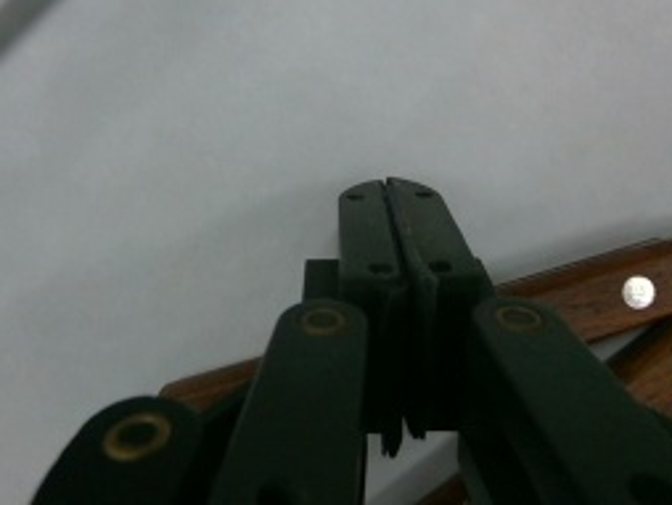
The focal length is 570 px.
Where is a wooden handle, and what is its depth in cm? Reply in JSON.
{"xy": [601, 286], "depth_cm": 10.3}
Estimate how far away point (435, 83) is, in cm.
11.1
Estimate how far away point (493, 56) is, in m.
0.112
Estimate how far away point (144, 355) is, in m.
0.107
